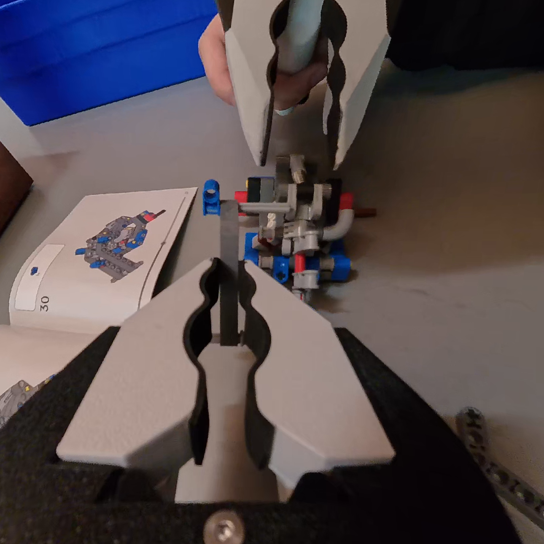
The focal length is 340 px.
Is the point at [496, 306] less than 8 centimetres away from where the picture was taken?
no
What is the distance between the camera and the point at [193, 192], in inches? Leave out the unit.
10.3
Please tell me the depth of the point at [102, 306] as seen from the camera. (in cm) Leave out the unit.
19.4
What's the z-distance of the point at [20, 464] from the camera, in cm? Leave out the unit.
5.4
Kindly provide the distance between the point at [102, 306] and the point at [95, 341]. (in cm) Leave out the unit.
12.4
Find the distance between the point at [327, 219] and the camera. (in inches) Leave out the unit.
7.0
